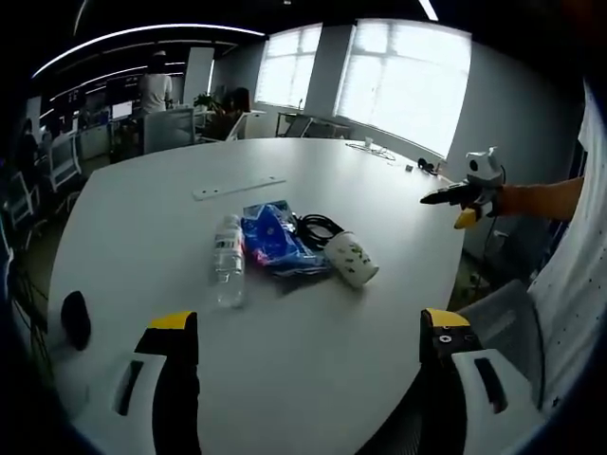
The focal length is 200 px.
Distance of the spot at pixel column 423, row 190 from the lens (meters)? 0.94
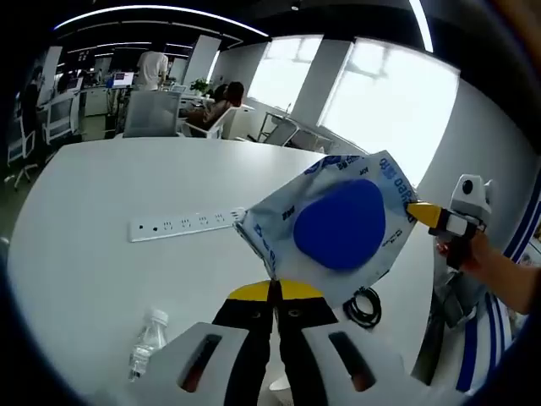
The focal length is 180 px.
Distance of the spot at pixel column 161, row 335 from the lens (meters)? 0.14
